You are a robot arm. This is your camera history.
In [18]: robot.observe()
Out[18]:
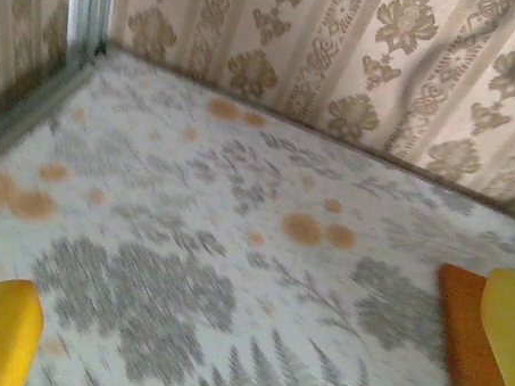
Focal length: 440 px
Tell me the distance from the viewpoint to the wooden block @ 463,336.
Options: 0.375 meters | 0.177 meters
0.375 meters
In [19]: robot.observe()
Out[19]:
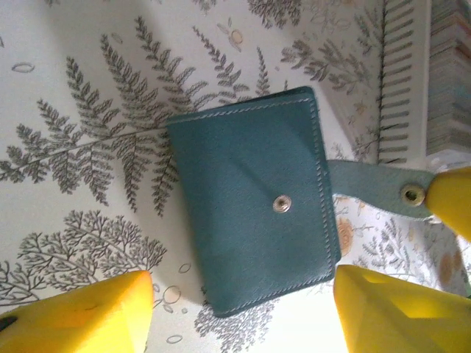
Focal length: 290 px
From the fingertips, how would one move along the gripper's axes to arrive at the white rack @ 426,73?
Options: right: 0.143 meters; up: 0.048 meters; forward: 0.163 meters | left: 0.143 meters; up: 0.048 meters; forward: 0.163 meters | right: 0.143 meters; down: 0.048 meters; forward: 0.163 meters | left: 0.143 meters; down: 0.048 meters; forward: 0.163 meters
right: 0.143 meters; up: 0.048 meters; forward: 0.163 meters
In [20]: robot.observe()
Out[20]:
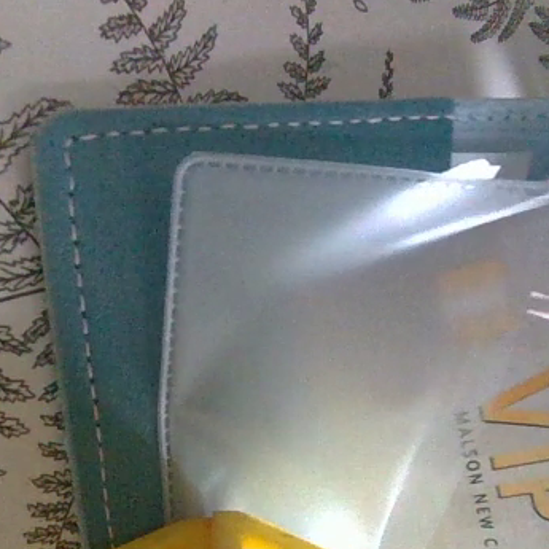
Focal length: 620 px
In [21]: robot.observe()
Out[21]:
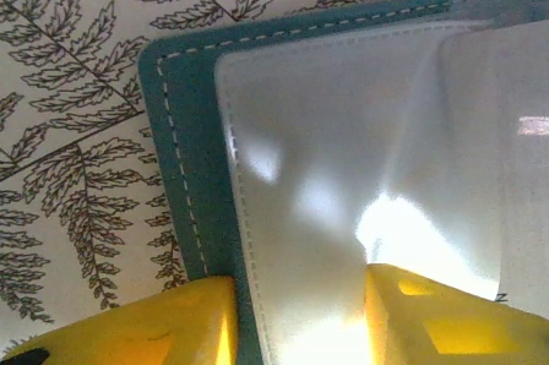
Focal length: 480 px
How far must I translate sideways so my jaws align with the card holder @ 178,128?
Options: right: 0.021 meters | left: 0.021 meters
left: 0.021 meters
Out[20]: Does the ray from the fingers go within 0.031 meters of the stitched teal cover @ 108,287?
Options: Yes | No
No
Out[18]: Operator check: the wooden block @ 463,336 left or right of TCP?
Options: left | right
right
